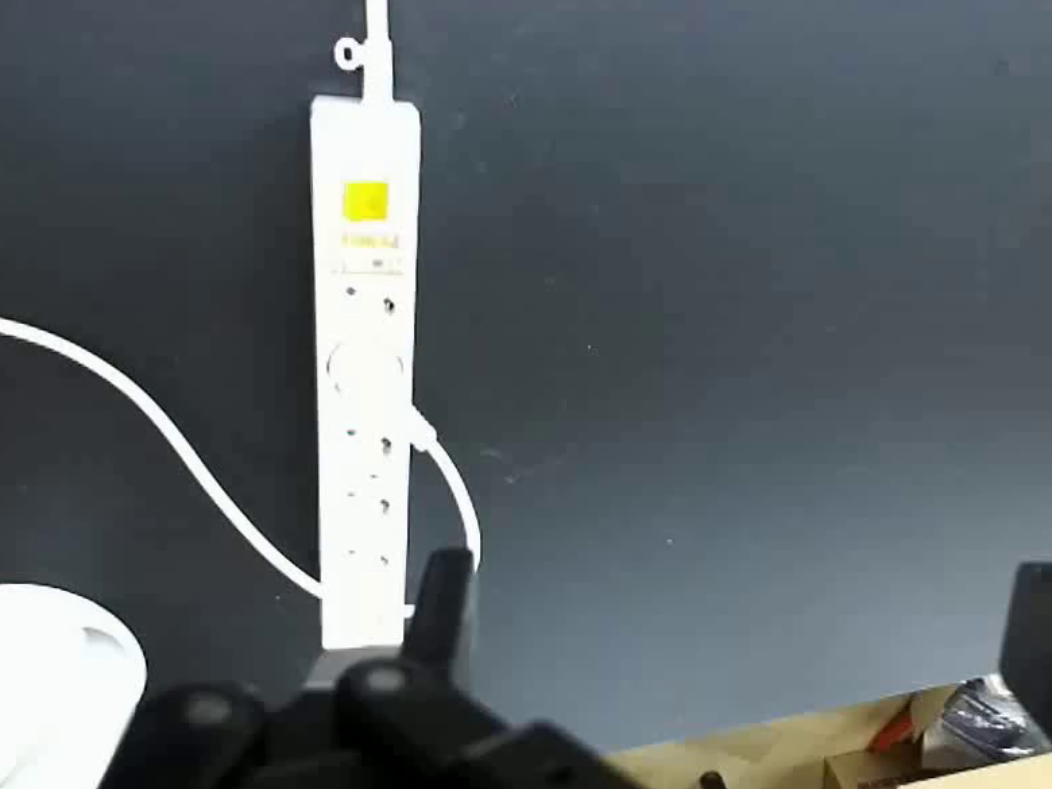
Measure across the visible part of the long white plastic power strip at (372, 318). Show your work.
Real size: about 4.9 cm
Edge pixels: (316, 318), (413, 318)
Size in pixels = 413 - 316 = 97 px
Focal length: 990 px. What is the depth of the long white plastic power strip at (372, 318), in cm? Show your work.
Depth = focal length * real size / size in pixels = 990 * 4.9 / 97 = 50.0 cm
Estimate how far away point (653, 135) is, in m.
0.519
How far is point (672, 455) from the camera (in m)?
0.634
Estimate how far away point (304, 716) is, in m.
0.116
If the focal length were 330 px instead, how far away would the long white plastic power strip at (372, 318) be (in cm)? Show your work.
Depth = focal length * real size / size in pixels = 330 * 4.9 / 97 = 16.7 cm
